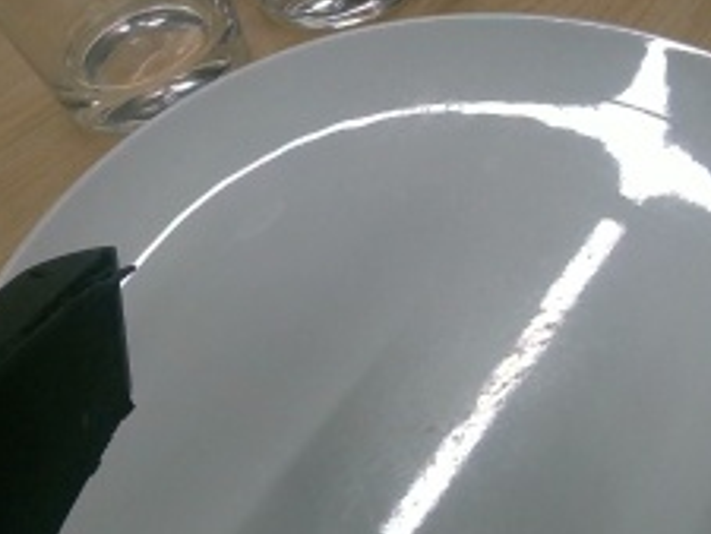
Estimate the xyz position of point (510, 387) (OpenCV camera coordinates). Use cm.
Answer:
(3.2, 2.5, 14.3)

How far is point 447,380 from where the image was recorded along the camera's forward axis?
146mm

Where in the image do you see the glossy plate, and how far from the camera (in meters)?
(504, 333), 0.149 meters

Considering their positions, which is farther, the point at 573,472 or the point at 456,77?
the point at 456,77

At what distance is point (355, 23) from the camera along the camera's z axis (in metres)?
0.224

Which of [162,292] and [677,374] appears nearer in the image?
[677,374]

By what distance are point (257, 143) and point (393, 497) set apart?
9.5cm

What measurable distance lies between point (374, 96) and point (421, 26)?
22 mm

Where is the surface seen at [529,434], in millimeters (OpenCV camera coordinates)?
(34, 33, 137)

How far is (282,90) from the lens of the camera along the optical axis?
0.181m

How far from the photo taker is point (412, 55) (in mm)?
180

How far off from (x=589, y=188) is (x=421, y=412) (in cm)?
6.7

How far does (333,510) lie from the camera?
0.136 meters

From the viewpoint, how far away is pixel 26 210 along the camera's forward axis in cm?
20.4

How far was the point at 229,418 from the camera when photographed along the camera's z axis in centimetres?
15.0

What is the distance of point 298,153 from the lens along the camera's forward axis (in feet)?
0.592

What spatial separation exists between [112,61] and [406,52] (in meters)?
0.082

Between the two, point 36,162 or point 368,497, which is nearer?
point 368,497
